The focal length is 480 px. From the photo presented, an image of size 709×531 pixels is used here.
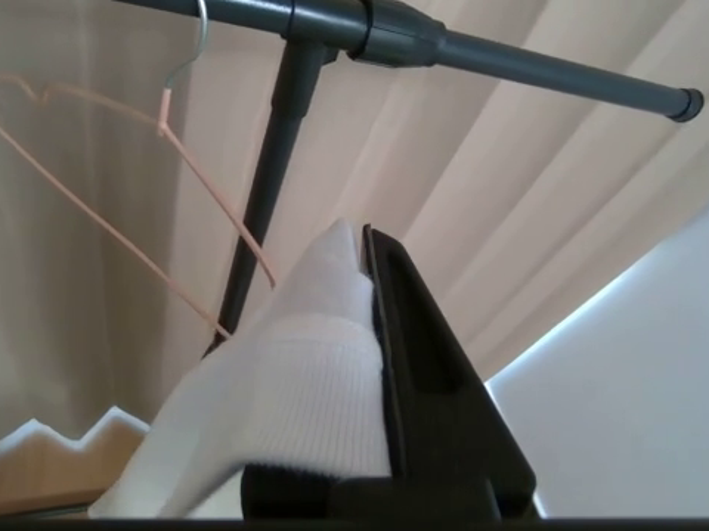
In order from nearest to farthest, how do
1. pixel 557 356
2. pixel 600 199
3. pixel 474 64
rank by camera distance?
1. pixel 474 64
2. pixel 600 199
3. pixel 557 356

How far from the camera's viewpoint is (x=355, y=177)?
2.339 feet

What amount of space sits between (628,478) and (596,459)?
83 mm

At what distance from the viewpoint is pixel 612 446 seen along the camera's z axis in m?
1.19

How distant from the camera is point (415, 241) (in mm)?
871

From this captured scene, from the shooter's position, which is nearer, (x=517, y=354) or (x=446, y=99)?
(x=446, y=99)

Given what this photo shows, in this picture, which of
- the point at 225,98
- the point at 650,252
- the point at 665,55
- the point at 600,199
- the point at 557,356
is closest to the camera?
the point at 225,98

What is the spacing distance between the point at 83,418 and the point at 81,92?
2.806ft

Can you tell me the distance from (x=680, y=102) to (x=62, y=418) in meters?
1.20

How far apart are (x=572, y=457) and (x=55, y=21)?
1.41 metres

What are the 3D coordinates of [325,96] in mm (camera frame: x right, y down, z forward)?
(-36, -211, 604)

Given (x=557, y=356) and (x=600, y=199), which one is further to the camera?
(x=557, y=356)

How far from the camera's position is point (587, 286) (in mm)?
1177

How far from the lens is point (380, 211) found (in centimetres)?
78.9

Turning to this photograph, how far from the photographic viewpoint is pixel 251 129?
24.31 inches

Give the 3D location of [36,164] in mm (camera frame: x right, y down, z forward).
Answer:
(-380, -121, 551)

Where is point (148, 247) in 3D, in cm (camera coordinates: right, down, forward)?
(-31.0, -2.8, 71.1)

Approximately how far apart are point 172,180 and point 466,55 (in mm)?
446

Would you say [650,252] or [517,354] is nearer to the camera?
[650,252]

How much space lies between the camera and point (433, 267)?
3.119 ft

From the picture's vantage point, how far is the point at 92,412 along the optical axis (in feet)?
3.63

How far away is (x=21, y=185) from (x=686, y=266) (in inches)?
47.43

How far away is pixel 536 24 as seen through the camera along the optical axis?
0.58 m
